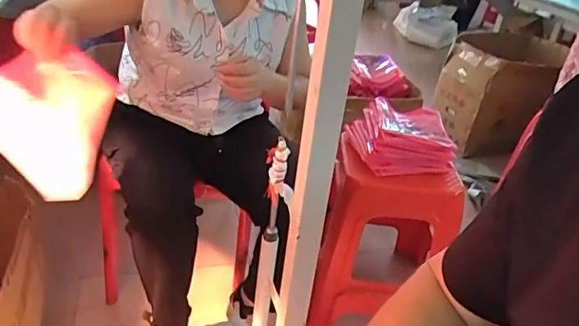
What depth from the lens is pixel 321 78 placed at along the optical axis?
62.1 centimetres

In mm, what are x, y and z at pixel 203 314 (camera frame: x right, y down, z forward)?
(-268, 472, 1530)

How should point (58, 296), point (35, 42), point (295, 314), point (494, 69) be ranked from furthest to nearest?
point (494, 69) > point (58, 296) > point (295, 314) > point (35, 42)

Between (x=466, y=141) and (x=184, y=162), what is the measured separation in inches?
71.27

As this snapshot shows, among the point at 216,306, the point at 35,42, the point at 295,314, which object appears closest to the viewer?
the point at 35,42

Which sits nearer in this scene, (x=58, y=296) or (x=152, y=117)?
(x=152, y=117)

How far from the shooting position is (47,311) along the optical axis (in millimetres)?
1204

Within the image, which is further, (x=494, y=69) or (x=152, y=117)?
(x=494, y=69)

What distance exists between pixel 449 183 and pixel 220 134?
595mm

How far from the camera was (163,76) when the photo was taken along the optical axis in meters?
1.013

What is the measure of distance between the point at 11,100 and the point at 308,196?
1.404 ft

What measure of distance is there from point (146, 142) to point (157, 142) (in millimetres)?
26

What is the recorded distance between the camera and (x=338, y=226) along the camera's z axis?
1262 millimetres

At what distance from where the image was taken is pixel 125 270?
1.333 m

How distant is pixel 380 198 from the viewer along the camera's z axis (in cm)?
120.6

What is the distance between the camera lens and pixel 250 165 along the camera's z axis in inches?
43.37

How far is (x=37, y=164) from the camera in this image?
0.649m

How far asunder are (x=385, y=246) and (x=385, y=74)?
791 mm

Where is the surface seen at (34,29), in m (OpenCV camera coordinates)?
(-0.344, -0.179, 0.659)

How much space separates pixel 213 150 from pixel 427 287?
0.738 m

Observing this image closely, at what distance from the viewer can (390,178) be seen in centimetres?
120.5

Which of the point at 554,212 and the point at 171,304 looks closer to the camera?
the point at 554,212

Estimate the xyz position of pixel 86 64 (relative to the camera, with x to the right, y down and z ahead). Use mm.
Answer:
(-280, -136, 677)
